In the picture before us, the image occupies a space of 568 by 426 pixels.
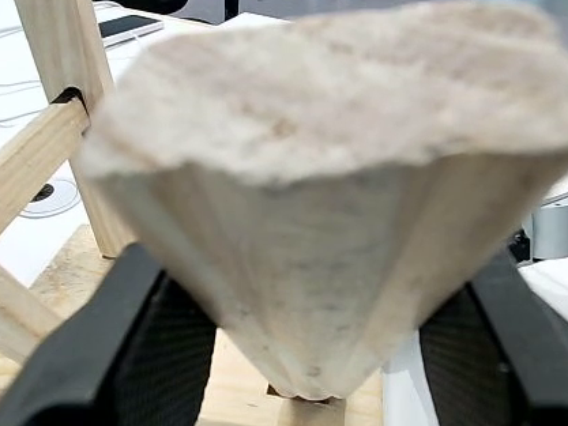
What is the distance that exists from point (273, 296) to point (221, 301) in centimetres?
1.2

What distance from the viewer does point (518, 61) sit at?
4.1 cm

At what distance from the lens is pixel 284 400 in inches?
9.24

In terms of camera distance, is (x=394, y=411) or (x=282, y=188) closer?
(x=282, y=188)

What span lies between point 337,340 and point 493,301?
3.0cm

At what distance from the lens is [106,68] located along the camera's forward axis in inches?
9.06

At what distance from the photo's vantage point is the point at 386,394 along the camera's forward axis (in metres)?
0.259

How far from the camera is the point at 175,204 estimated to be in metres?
0.049

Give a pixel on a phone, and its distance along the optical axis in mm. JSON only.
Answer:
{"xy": [131, 25], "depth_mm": 740}

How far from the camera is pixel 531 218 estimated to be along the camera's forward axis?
0.252 metres

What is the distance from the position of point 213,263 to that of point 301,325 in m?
0.022

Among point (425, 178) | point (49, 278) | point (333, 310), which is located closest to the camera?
point (425, 178)

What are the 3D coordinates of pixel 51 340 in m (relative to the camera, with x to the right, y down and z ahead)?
(-0.031, 0.017, 0.058)

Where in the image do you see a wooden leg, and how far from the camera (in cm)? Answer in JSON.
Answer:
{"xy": [343, 196], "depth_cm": 4.2}

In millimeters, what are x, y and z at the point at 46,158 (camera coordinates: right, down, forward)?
(-114, -26, 206)

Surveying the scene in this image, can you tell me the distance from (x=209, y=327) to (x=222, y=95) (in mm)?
52

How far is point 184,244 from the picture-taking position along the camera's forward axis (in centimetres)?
5.7

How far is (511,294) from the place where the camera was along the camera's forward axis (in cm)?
6.0

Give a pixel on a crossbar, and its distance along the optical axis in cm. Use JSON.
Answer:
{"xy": [7, 172], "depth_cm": 18.5}

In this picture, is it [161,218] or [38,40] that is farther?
[38,40]
